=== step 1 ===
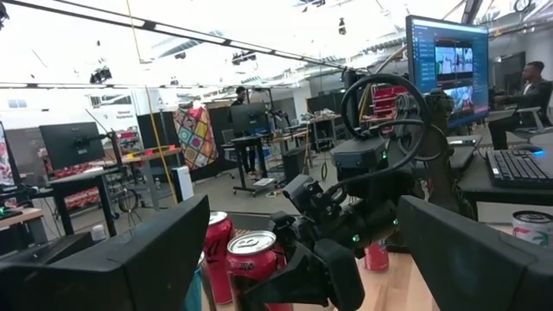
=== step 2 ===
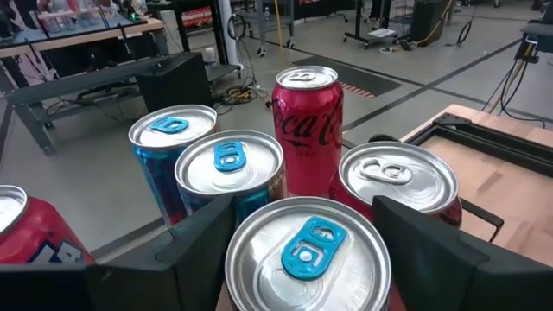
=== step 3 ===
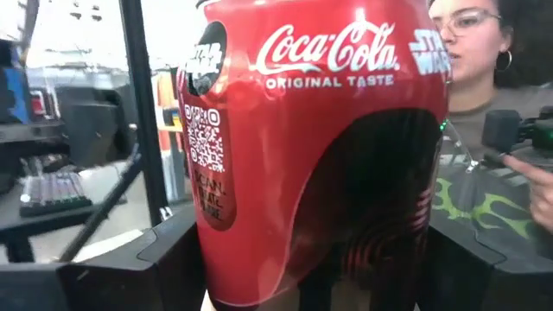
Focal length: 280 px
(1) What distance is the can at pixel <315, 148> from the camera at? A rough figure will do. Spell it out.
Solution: Six centimetres.
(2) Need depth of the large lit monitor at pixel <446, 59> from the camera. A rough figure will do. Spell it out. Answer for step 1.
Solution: One hundred six centimetres.
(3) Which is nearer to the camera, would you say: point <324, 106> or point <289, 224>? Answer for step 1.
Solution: Point <289, 224>.
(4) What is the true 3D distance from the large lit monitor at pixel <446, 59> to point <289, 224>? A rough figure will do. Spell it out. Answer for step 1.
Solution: One hundred three centimetres.
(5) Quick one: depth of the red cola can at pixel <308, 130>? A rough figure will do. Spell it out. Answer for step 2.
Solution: Twenty-four centimetres.
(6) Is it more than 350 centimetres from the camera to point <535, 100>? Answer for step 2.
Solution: No.
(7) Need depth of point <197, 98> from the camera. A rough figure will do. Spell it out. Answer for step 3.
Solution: Six centimetres.
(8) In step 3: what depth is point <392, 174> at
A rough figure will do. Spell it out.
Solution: Six centimetres.
